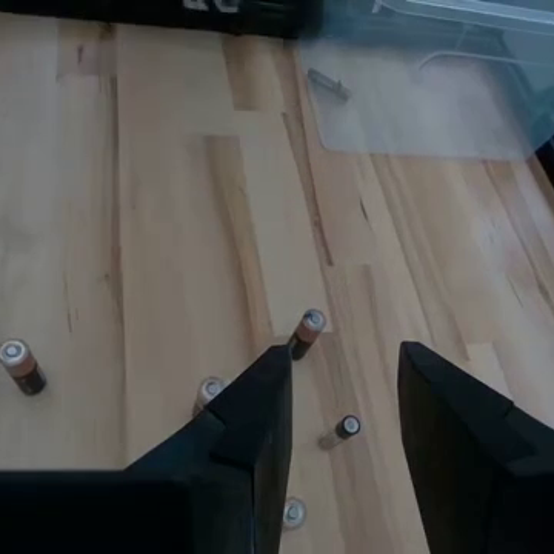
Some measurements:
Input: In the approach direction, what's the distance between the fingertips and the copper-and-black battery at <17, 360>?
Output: Looks like 11.0 centimeters.
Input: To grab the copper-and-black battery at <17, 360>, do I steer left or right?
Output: Left, no doubt.
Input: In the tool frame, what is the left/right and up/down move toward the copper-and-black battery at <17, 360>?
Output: It's 13.8 centimeters left and 6.2 centimeters down.
